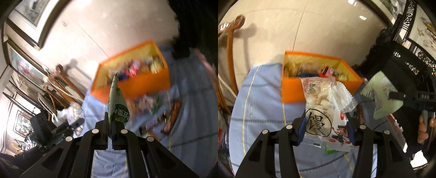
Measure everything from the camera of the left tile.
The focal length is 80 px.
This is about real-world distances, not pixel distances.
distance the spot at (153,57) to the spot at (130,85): 20.5 cm
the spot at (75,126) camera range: 20.2 cm
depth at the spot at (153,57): 33.3 cm
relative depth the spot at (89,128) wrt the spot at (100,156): 12.9 cm
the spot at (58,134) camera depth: 16.4 cm
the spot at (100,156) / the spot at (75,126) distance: 20.1 cm
